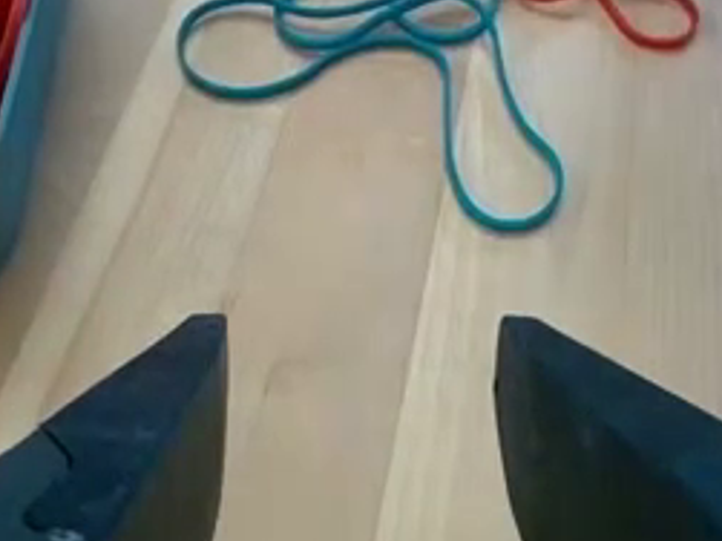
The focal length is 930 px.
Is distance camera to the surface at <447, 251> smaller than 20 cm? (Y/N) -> N
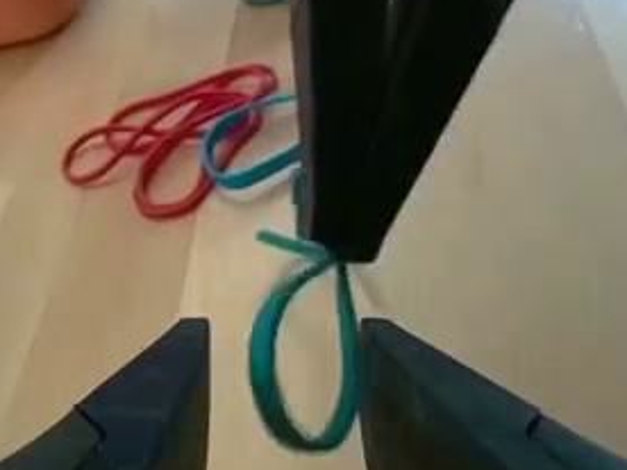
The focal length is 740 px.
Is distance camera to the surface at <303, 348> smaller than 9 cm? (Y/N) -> N
